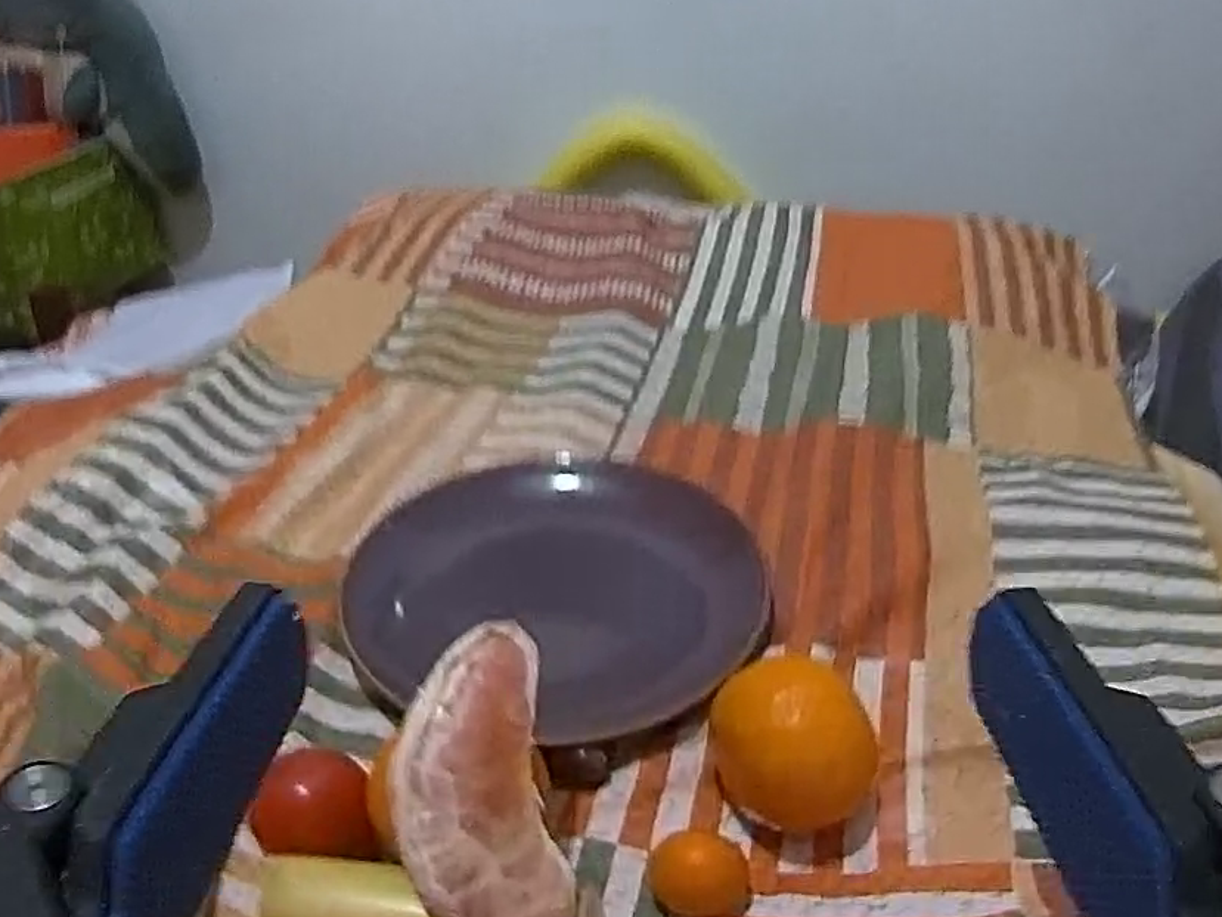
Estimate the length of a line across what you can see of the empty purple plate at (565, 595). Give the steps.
True size ≈ 19.1 cm
Opposite edges: (340, 605), (772, 605)
Size in the image = 772 − 340 = 432 px
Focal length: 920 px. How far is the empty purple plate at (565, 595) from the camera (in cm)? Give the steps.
Distance from the camera = focal length × true size ÷ size in the image = 920 × 19.1 ÷ 432 = 40.7 cm
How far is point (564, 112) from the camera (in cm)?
150.3
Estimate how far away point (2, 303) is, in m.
1.338
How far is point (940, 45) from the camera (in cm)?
133.5
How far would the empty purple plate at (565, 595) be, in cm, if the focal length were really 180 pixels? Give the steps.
Distance from the camera = focal length × true size ÷ size in the image = 180 × 19.1 ÷ 432 = 8.0 cm
